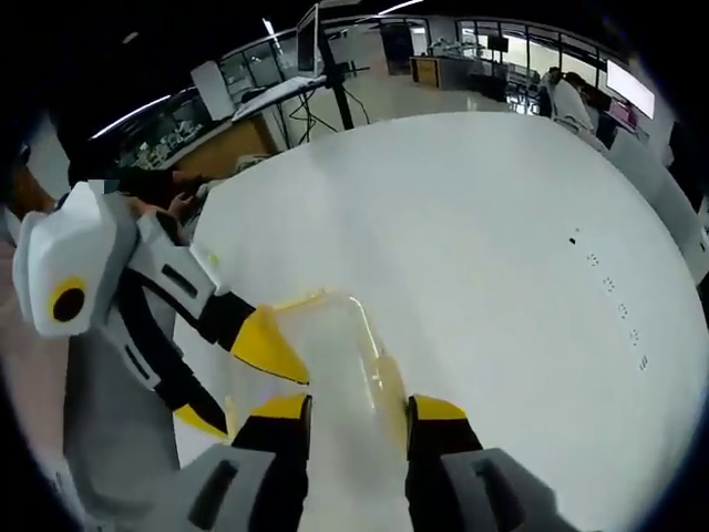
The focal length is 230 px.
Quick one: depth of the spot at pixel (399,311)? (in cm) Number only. 21.9
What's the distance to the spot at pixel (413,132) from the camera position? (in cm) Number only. 42.8
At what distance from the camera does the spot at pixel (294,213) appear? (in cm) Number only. 33.1
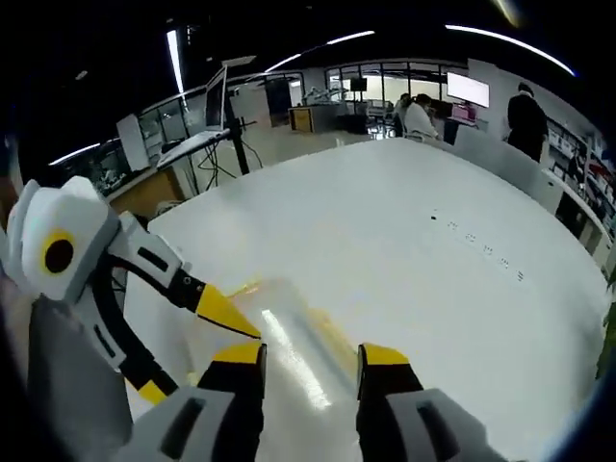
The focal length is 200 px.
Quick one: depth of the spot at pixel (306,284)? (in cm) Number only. 25.5
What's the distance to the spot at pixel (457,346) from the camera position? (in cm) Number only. 16.2
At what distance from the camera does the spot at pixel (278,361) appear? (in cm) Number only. 18.3
